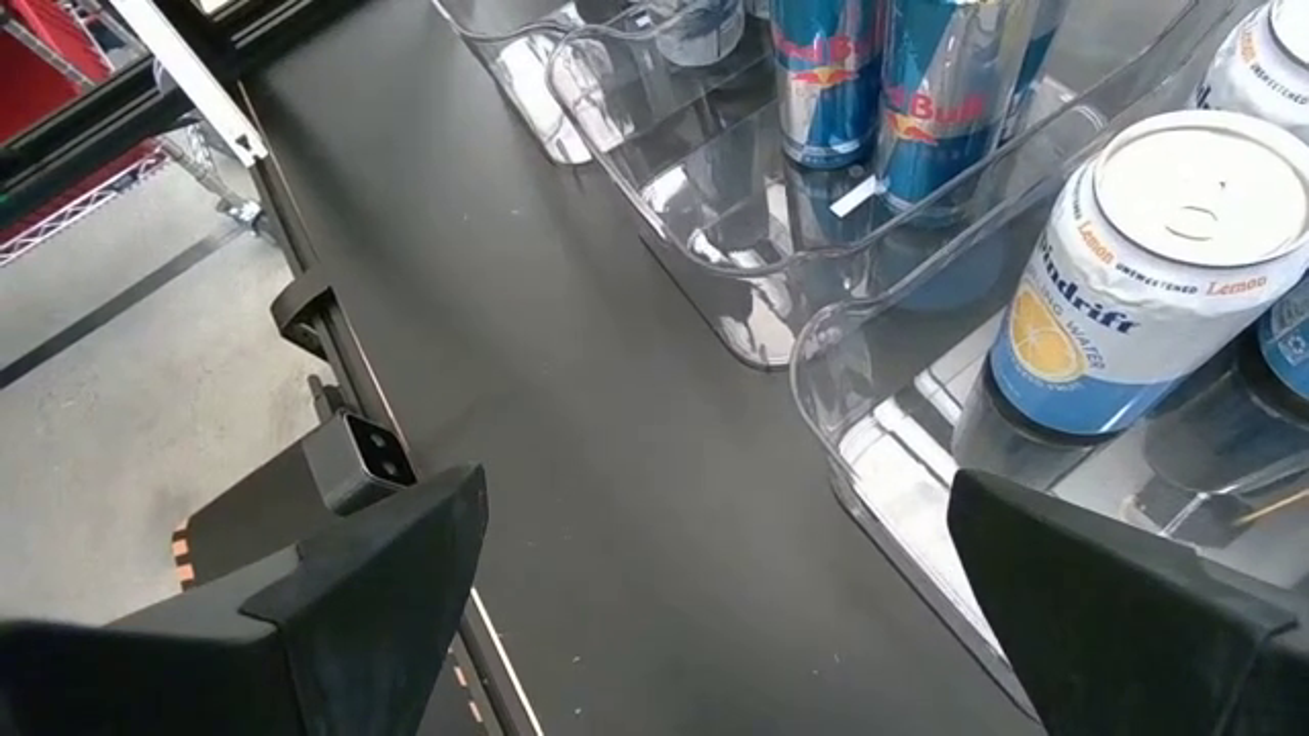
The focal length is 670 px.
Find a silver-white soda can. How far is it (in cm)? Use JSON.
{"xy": [1256, 80], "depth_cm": 20.5}
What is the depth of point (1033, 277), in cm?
23.2
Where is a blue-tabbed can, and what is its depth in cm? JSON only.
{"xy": [956, 39], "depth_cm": 24.1}
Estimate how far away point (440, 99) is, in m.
0.478
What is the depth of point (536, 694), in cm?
29.4
